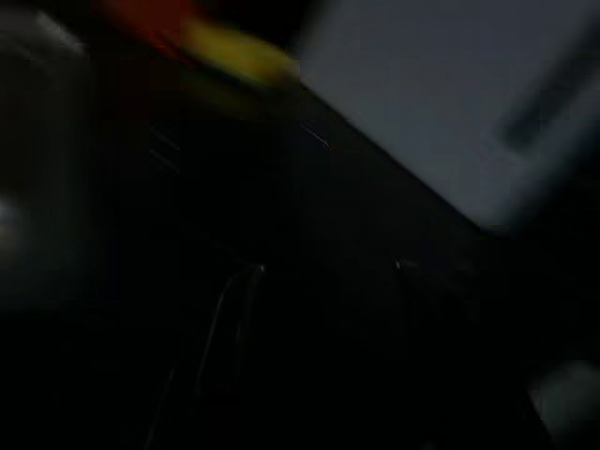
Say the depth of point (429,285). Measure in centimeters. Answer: about 9.4 centimeters
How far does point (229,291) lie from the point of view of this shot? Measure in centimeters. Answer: about 9.0 centimeters
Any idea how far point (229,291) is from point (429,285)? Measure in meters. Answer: about 0.050 meters
